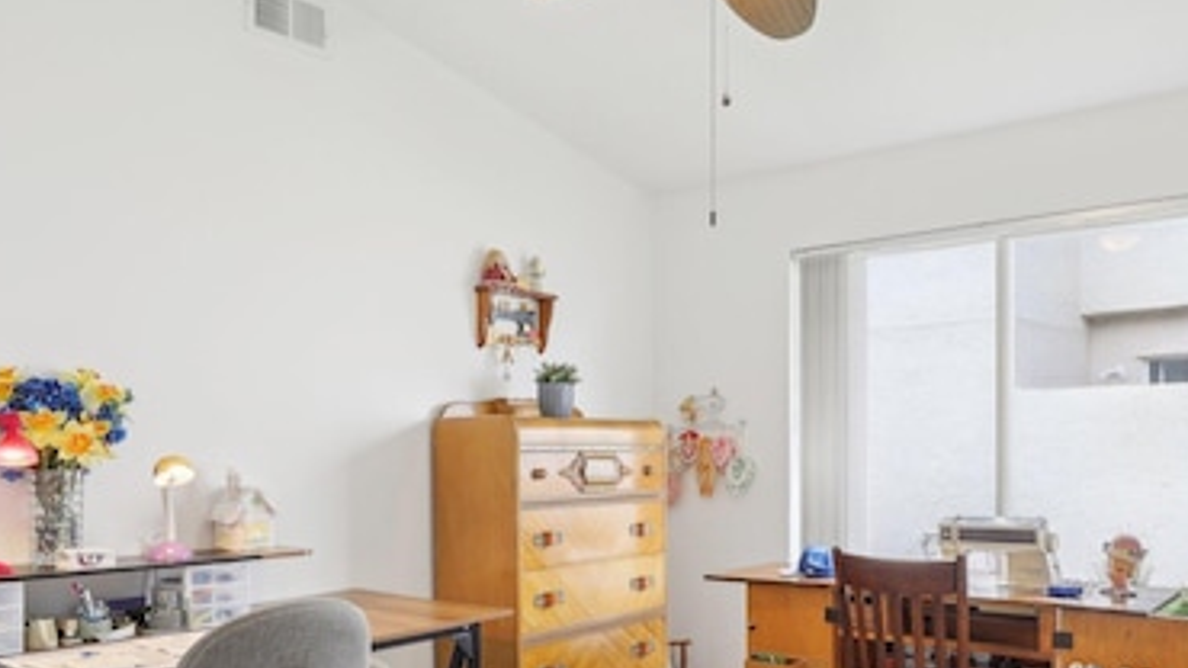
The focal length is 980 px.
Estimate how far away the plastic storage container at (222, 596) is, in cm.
303.1
